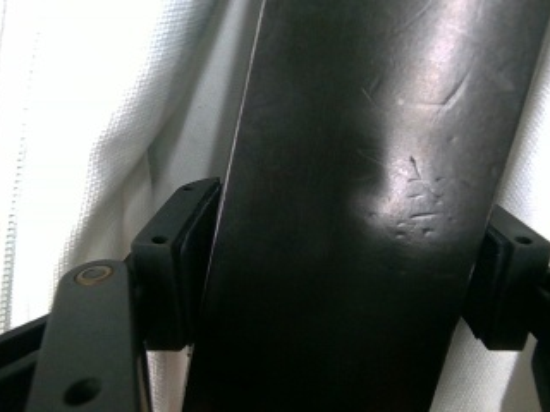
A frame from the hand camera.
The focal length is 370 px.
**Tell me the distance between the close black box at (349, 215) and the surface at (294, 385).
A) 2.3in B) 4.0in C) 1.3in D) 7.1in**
C)

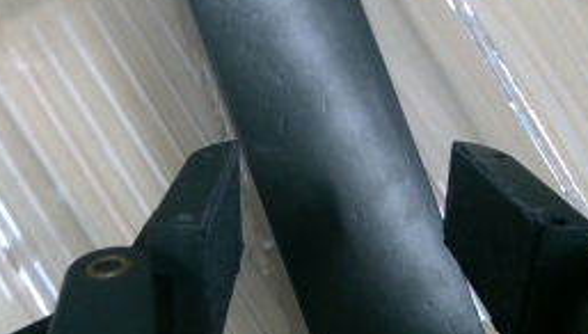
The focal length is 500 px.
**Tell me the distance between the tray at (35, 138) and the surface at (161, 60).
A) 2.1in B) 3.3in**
A)

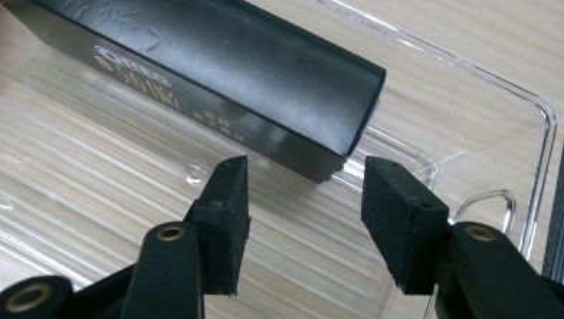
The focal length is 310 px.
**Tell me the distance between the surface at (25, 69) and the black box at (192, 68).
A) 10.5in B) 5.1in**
B)

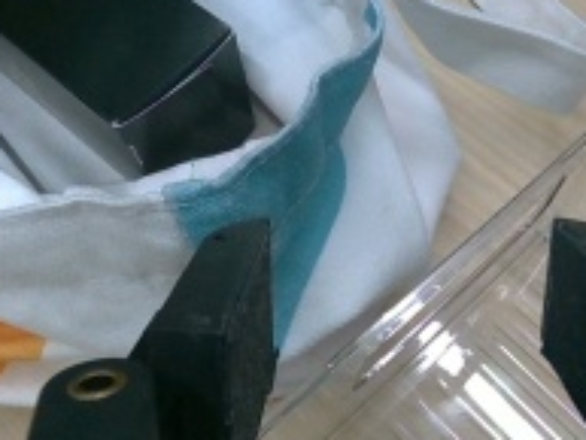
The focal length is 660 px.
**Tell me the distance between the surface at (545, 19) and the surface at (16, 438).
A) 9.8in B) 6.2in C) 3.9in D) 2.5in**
A)

